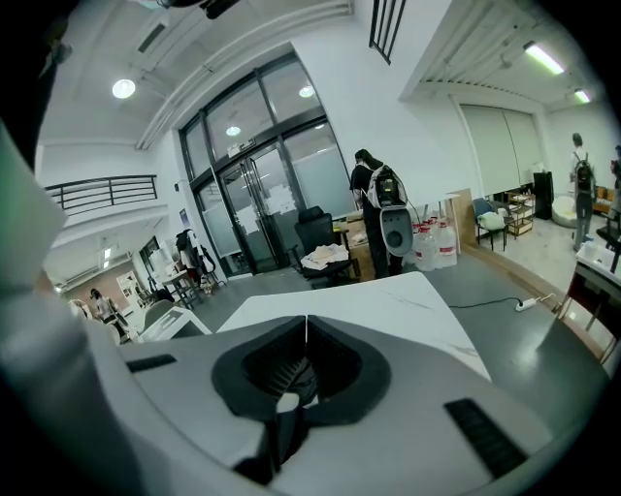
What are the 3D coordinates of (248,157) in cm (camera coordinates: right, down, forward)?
(-117.2, -173.1, 249.3)

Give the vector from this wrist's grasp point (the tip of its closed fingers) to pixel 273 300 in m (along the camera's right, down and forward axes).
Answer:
(-0.132, 0.161, 0.435)

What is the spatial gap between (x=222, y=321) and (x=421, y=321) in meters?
2.349

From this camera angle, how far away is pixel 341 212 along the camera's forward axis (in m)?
2.525

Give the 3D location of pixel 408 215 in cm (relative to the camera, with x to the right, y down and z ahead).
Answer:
(90.3, -27.7, 117.6)

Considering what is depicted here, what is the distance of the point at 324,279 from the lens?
1.925 meters

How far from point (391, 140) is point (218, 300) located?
13.203ft

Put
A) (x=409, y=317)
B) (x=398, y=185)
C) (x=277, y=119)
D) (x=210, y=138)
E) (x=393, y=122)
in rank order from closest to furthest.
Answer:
(x=409, y=317), (x=398, y=185), (x=393, y=122), (x=277, y=119), (x=210, y=138)

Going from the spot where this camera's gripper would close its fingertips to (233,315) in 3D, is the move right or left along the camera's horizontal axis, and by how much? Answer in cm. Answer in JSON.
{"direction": "left", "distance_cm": 29.1}

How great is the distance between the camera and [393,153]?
1.797 metres

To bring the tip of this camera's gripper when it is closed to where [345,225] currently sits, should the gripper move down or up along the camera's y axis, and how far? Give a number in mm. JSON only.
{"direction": "up", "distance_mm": 341}

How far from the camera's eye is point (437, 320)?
0.230 m

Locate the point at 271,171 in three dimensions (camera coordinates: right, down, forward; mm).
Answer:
(-708, -1390, 2536)

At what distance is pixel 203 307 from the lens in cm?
234.3

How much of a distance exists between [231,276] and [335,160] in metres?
3.503

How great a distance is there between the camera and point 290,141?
2.303m

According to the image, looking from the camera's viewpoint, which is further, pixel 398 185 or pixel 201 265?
pixel 201 265

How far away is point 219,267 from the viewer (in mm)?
3336

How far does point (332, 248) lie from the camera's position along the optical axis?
5.495ft

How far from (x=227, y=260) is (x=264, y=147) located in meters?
2.797

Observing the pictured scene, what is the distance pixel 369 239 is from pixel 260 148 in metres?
2.540

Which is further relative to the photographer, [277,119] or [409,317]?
[277,119]

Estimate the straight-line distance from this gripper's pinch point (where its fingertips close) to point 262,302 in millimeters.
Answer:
507

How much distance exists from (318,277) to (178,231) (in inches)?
157.54

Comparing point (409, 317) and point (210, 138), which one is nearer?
point (409, 317)

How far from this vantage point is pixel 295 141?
7.513 feet

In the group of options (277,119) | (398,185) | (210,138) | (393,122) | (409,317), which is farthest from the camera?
(210,138)
